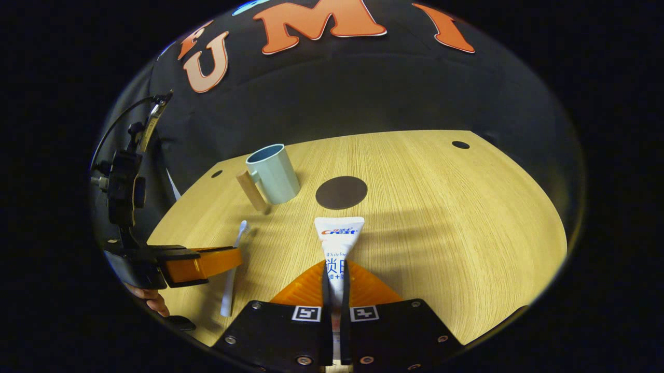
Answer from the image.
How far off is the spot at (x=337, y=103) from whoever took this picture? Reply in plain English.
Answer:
It's about 0.417 meters away.
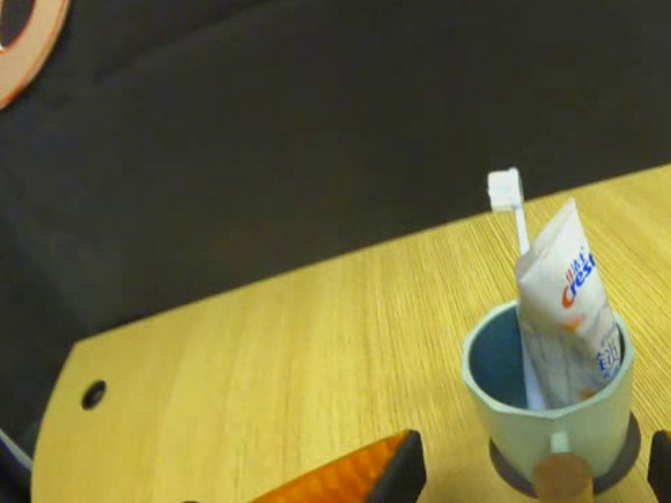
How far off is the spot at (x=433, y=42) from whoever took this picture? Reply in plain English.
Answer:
It's about 0.348 meters away.
